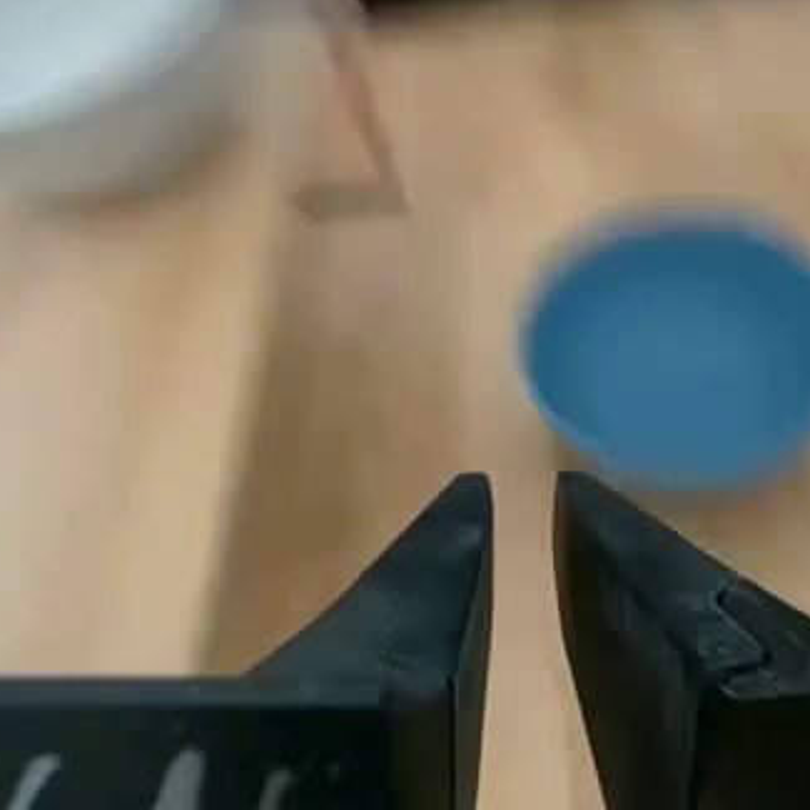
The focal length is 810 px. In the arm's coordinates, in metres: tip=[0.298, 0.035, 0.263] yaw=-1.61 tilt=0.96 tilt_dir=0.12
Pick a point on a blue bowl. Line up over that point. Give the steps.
Blue bowl: pixel (684, 350)
Spot straight below the gripper: (640, 782)
Error right in the image ≈ 0.047 m
Error up in the image ≈ 0.192 m
Image right, in the arm's axes = (cos(yaw), sin(yaw)) = (cos(-1.61), sin(-1.61)) = (-0.039, -0.999)
Image up, in the arm's axes = (-sin(yaw), cos(yaw)) = (0.999, -0.039)
Move = error right × image right + error up × image up = 0.047 × (-0.039, -0.999) + 0.192 × (0.999, -0.039) = (0.190, -0.054) m
New position = tip + move = (0.298, 0.035) + (0.190, -0.054) = (0.488, -0.019) m
Length of the move = √(0.190² + (-0.054)²) = 0.198 m
Lined up already (within 0.02 m)? 0.198 ≥ 0.02, so no
